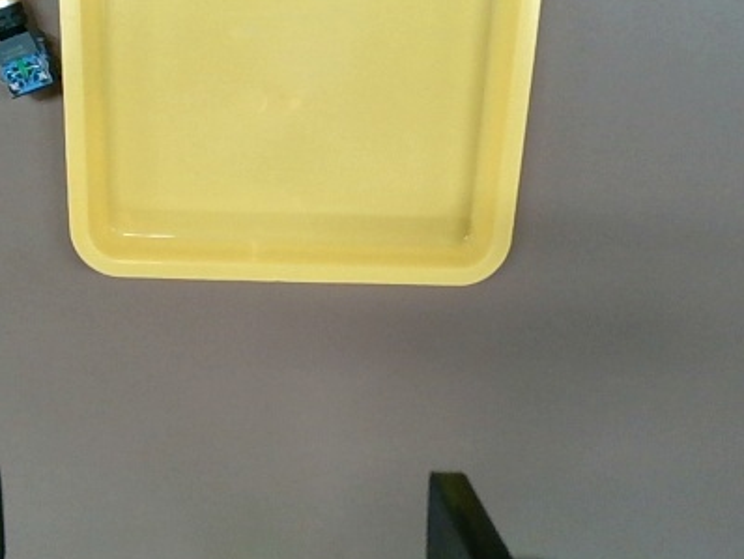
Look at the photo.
alignment move for the yellow tray at (296, 92)?
Answer: Right by 3.3 centimeters / up by 11.4 centimeters.
If we only count the gripper's forward direction, how far is the yellow tray at (296, 92) from the fingertips?
Answer: 39.5 centimeters.
